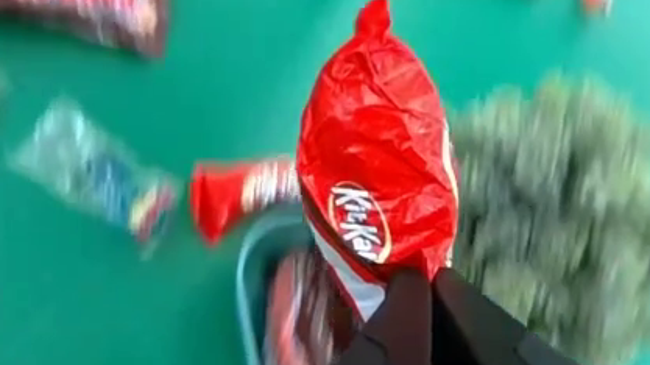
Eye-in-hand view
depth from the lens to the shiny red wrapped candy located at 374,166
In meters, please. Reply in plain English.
The shiny red wrapped candy located at 374,166 lies at roughly 0.102 meters from the camera.
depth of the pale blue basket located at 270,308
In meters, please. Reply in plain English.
The pale blue basket located at 270,308 lies at roughly 0.240 meters from the camera.
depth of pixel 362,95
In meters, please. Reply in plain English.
Pixel 362,95 lies at roughly 0.104 meters from the camera.
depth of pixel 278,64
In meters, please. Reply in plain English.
Pixel 278,64 lies at roughly 0.311 meters from the camera.
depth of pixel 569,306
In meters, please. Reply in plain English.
Pixel 569,306 lies at roughly 0.185 meters from the camera.
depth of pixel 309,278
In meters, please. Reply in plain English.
Pixel 309,278 lies at roughly 0.248 meters from the camera.
